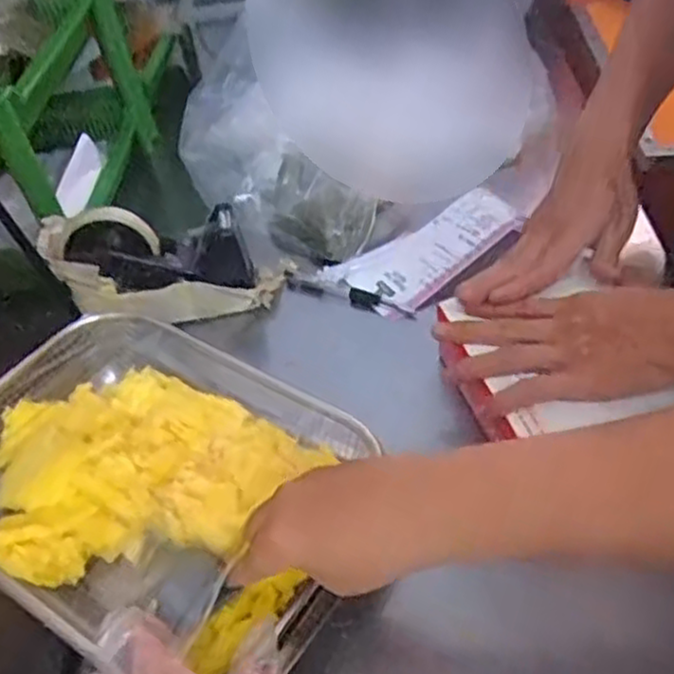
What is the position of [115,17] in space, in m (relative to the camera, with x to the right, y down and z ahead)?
(-0.244, -0.352, 0.835)

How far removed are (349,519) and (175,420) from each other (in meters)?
0.187

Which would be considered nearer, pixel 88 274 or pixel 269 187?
pixel 88 274

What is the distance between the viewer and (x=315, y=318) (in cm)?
67.7

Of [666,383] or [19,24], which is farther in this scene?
[19,24]

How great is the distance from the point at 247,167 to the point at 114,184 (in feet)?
0.607

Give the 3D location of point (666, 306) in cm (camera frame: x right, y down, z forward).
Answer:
(21.0, -1.9, 48.0)

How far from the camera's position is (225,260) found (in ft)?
2.182

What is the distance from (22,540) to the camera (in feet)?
1.568

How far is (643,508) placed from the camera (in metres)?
0.340

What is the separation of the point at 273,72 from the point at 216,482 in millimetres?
654

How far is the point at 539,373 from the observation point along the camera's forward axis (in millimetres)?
512

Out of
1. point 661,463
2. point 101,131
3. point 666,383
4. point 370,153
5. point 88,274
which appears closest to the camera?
point 661,463

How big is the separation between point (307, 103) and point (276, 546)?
0.739m

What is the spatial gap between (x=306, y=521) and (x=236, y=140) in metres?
0.505

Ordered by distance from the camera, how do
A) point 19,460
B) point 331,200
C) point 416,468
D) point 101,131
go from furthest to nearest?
point 101,131
point 331,200
point 19,460
point 416,468

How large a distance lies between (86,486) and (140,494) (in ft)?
0.127

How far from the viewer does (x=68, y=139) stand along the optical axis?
83.4 centimetres

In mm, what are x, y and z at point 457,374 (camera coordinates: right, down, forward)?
(86, 27, 537)

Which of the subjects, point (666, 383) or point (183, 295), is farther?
point (183, 295)

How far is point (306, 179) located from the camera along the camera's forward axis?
75.0 cm

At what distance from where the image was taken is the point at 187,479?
49.8 cm

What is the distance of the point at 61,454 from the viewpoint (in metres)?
0.533
